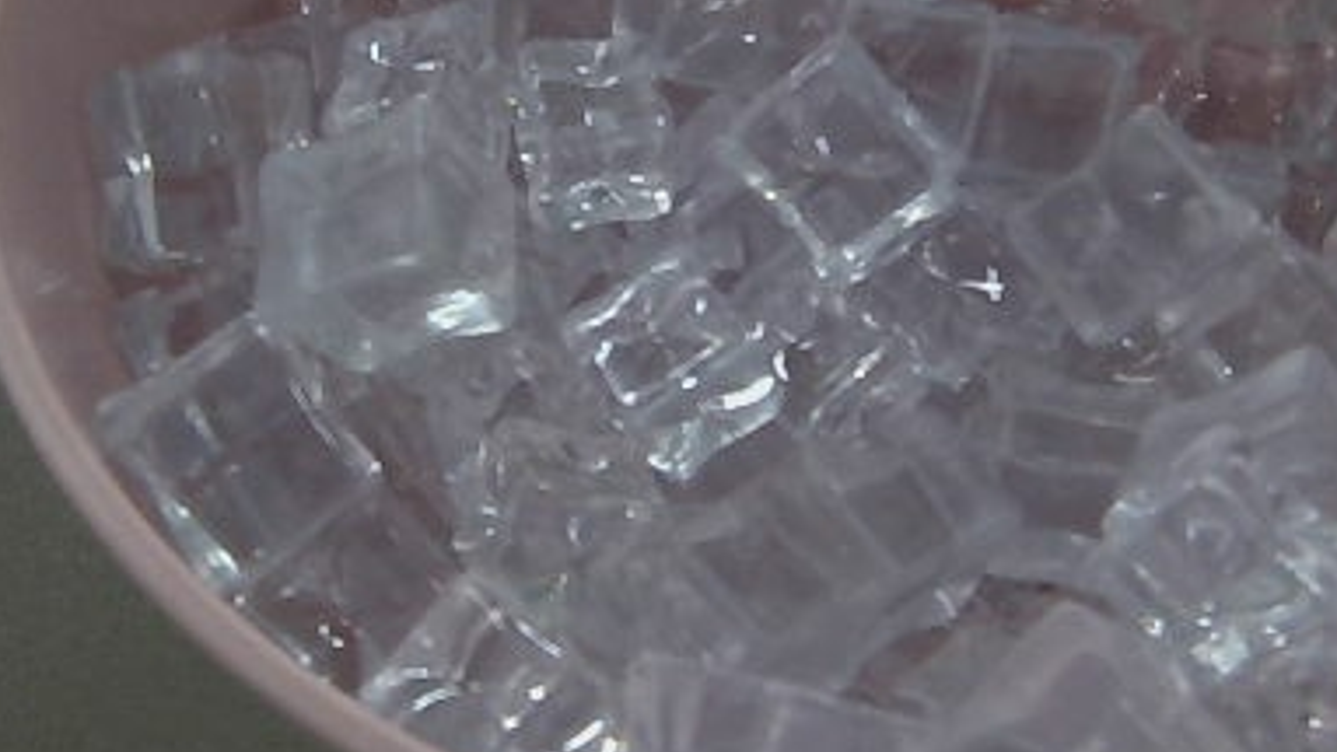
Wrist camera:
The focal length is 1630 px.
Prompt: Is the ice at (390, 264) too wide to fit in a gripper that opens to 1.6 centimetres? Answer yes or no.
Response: Yes

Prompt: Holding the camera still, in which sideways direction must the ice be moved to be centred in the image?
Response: right

